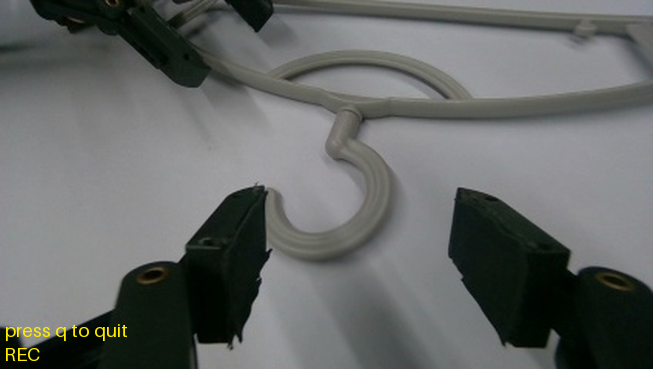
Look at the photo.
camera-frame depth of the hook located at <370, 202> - 6.1 in.
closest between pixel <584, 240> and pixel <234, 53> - Pixel <584, 240>.
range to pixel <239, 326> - 2.8 in.
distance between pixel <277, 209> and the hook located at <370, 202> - 1.7 in.
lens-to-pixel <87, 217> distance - 6.8 in.
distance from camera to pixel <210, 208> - 6.6 in.
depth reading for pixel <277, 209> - 6.3 in.
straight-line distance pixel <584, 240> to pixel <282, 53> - 7.9 in.
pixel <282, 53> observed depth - 9.1 in.
